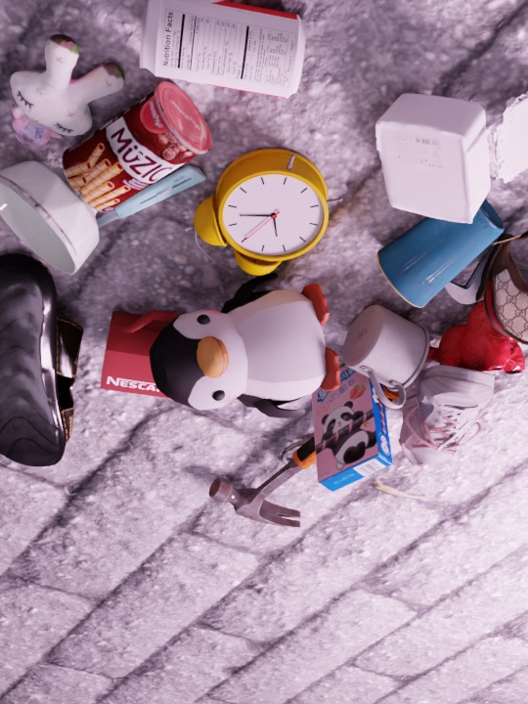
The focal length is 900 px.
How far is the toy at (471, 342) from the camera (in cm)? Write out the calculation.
Edges: (428, 356), (524, 356)
True size parallel to the image plane ≈ 11.4 cm
Size in pixels = 524 - 428 = 96 px
Distance = focal length · true size / size in pixels = 900 · 11.4 / 96 = 106.9 cm
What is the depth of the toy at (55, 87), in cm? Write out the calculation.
Edges: (78, 49), (14, 133)
True size parallel to the image plane ≈ 9.5 cm
Size in pixels = √((78 - 14)² + (133 - 49)²) = 106 px
Distance = focal length · true size / size in pixels = 900 · 9.5 / 106 = 80.7 cm
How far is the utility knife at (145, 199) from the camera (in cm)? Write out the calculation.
Edges: (97, 220), (202, 169)
True size parallel to the image plane ≈ 11.8 cm
Size in pixels = √((202 - 97)² + (220 - 169)²) = 117 px
Distance = focal length · true size / size in pixels = 900 · 11.8 / 117 = 90.8 cm
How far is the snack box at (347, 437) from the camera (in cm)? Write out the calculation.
Edges: (343, 370), (359, 480)
True size parallel to the image plane ≈ 13.4 cm
Size in pixels = √((359 - 343)² + (480 - 370)²) = 111 px
Distance = focal length · true size / size in pixels = 900 · 13.4 / 111 = 108.6 cm
